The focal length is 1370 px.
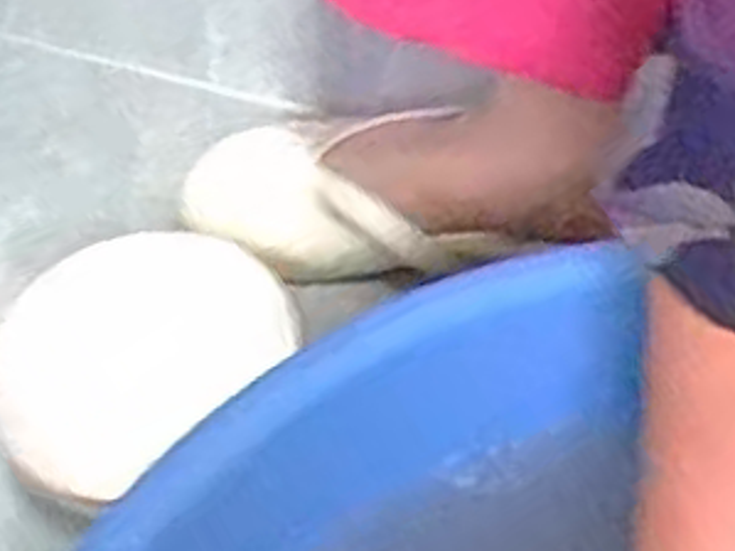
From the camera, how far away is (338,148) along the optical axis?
2.254 feet

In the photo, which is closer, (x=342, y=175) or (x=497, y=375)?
(x=497, y=375)

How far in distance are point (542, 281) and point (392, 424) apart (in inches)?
2.92

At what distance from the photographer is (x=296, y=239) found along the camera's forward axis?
66.2cm

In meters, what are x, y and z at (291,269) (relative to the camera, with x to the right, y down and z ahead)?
(-0.036, -0.003, 0.671)

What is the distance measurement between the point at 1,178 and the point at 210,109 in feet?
0.368

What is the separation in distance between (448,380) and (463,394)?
12 mm

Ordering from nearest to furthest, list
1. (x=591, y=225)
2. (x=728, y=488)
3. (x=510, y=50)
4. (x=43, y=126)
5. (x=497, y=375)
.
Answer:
1. (x=728, y=488)
2. (x=497, y=375)
3. (x=510, y=50)
4. (x=591, y=225)
5. (x=43, y=126)

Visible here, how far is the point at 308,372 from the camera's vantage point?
473mm

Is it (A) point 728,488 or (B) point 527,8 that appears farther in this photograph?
(B) point 527,8

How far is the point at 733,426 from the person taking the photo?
0.354m

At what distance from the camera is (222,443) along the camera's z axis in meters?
0.466

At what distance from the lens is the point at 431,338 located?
0.485 metres

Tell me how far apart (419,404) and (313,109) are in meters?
0.289

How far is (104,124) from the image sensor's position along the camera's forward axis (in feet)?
2.454

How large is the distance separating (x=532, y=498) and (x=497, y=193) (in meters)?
0.161

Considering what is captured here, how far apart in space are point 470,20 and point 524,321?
13.2 cm

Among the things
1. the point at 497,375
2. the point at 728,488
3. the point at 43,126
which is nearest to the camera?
the point at 728,488

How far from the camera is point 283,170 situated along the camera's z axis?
681 mm

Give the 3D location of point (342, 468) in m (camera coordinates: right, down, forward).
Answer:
(-0.008, 0.069, 0.498)

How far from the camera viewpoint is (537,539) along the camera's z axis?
1.749 feet

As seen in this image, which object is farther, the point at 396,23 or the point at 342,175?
the point at 342,175

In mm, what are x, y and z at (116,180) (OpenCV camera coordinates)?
(-130, -50, 739)
